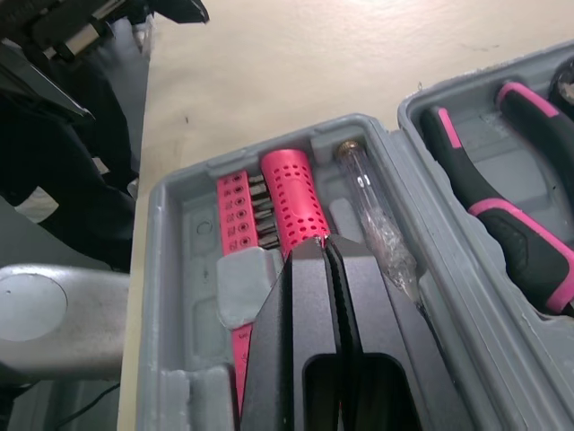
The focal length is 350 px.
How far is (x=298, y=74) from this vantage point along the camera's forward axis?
9.31 inches

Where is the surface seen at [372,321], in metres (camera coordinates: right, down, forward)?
(0.015, 0.019, 0.063)

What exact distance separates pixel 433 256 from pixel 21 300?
303 mm

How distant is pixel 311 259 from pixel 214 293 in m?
0.088

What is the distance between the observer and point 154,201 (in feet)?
0.571

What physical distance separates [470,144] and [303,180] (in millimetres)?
77

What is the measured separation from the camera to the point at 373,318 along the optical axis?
2.51 inches

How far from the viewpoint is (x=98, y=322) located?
0.962 ft

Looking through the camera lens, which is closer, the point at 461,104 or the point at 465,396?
the point at 465,396

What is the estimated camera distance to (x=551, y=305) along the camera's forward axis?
0.109m

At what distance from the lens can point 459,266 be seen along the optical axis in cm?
11.8

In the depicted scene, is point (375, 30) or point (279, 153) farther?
point (375, 30)

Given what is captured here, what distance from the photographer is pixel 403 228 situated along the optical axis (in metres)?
0.138

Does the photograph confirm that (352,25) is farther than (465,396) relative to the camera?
Yes

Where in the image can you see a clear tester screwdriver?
(371, 207)

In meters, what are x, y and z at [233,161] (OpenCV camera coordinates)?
(-0.028, -0.028, 0.180)

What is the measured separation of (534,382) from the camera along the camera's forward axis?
9.7cm

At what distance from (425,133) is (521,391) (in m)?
0.110
